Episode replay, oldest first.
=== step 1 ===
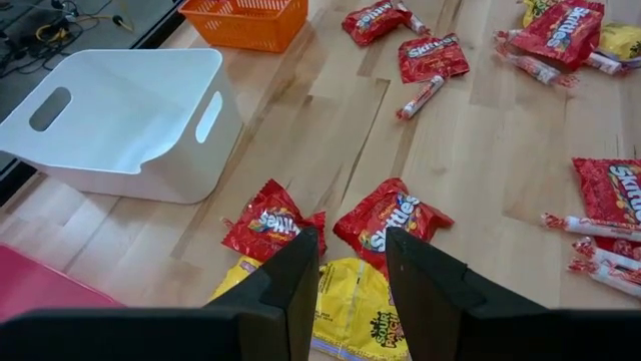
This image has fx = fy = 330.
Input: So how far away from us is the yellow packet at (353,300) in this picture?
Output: 23.5 cm
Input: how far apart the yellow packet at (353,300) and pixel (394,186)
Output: 10.7 cm
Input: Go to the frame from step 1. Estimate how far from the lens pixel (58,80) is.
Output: 34.5 cm
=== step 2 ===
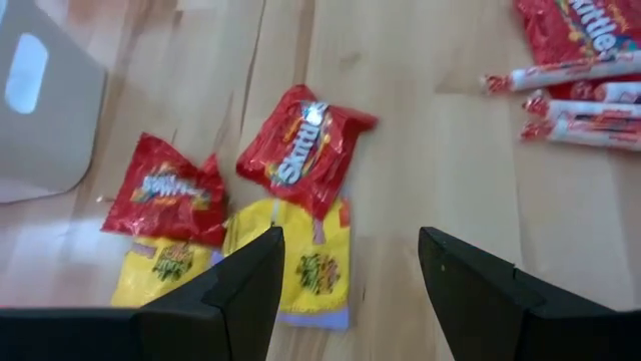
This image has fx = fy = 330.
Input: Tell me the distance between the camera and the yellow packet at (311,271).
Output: 18.4 cm
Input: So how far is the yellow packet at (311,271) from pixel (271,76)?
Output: 14.5 cm
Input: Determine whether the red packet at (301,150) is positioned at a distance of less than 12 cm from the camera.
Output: No
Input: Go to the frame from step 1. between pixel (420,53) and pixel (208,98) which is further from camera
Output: Pixel (420,53)
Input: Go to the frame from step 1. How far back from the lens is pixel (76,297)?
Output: 28.3 cm
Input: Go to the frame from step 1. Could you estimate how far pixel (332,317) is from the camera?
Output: 23.1 cm
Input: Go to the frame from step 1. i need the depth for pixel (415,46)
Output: 38.8 cm
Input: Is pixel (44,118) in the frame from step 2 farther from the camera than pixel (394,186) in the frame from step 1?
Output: No
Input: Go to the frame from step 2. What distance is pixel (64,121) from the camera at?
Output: 23.5 cm
